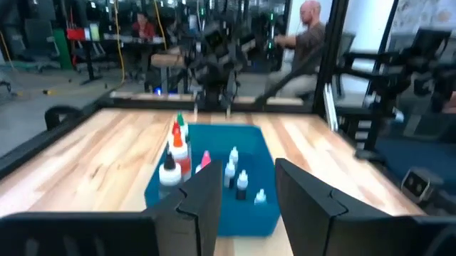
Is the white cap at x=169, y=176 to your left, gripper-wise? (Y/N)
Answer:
Y.
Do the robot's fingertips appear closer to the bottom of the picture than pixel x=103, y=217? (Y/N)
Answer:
N.
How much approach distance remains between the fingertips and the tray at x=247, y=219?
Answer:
5.9 in.
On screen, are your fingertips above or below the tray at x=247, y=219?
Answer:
Above.
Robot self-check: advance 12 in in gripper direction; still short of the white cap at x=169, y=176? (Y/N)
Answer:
N.
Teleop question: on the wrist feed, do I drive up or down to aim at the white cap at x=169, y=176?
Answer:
Down.
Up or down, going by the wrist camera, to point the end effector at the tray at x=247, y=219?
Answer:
Down.
